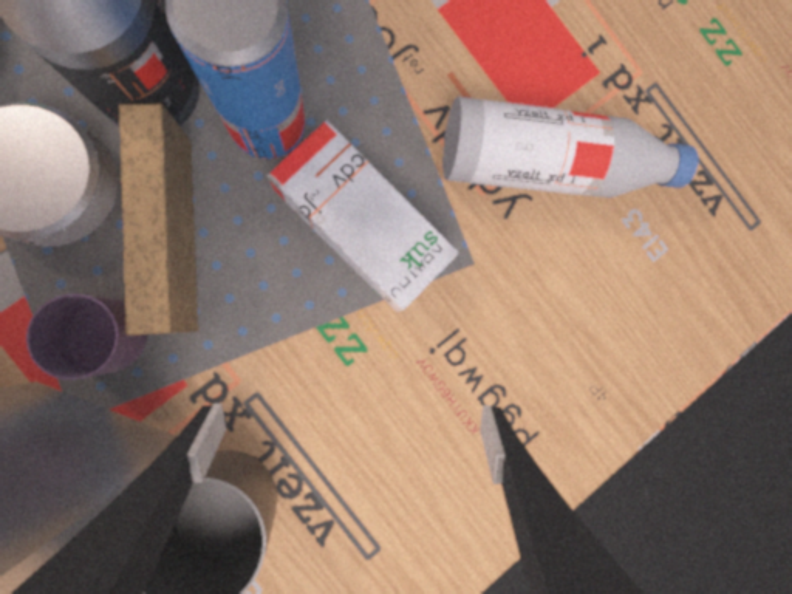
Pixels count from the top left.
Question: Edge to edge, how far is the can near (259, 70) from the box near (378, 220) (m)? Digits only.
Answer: 0.010

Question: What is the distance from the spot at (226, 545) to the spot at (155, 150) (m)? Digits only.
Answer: 0.252

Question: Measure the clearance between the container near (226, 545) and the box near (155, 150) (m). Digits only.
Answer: 0.080

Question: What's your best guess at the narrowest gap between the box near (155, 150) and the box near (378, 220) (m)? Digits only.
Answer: 0.055

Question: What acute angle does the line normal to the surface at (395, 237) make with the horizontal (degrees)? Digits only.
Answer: 90

